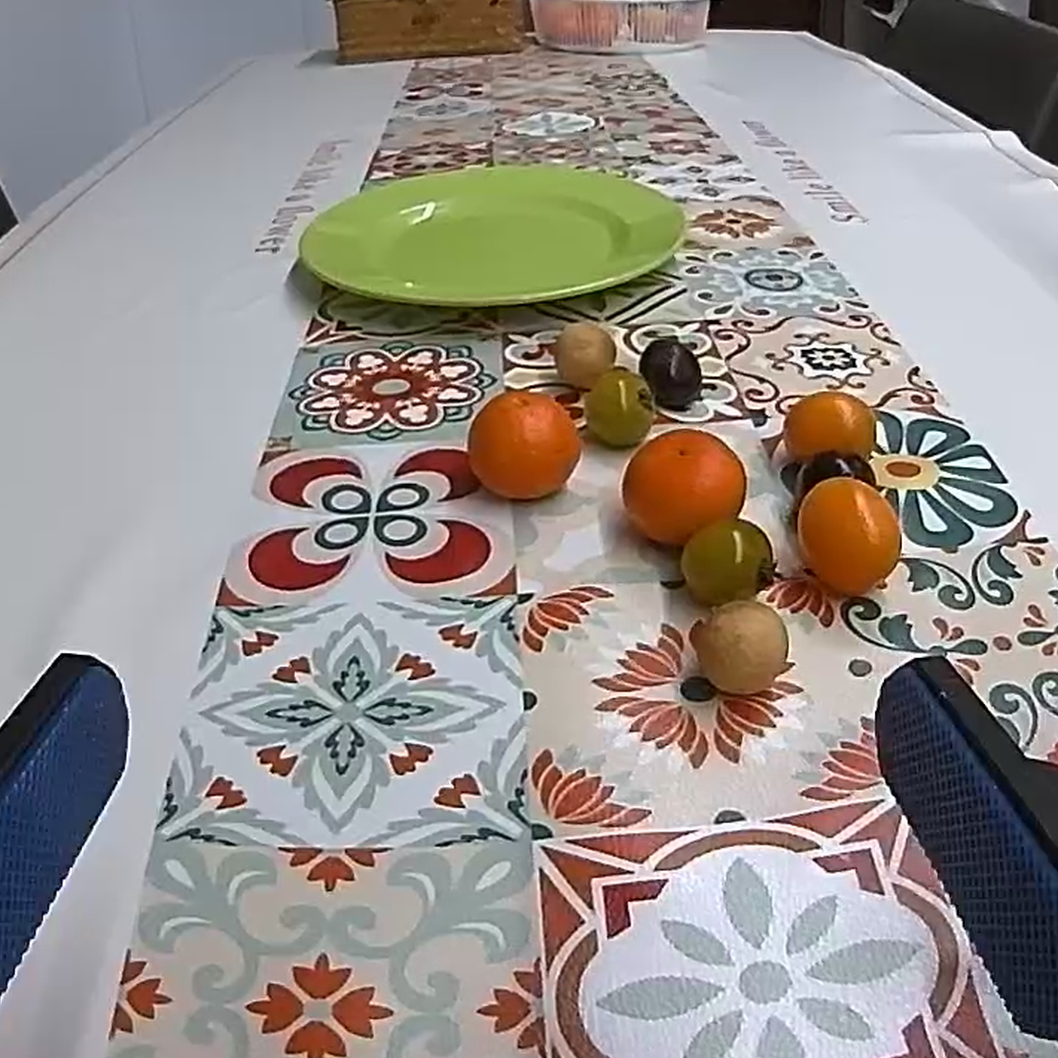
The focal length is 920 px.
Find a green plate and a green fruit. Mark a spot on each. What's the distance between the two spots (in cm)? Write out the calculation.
Green plate: pixel (499, 234), depth ≈ 54.7 cm
Green fruit: pixel (731, 557), depth ≈ 26.5 cm
Gap in the image plane ≈ 16.3 cm
Depth gap = 54.7 - 26.5 = 28.2 cm
Distance = √(gap in the image plane² + depth gap²) = √(16.3² + 28.2²) = 32.6 cm
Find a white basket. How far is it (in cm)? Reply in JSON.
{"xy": [606, 20], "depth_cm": 112.4}
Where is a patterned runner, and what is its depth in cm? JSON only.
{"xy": [549, 979], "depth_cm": 17.5}
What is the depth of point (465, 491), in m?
0.336
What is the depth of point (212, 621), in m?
0.281
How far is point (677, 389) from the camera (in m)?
0.368
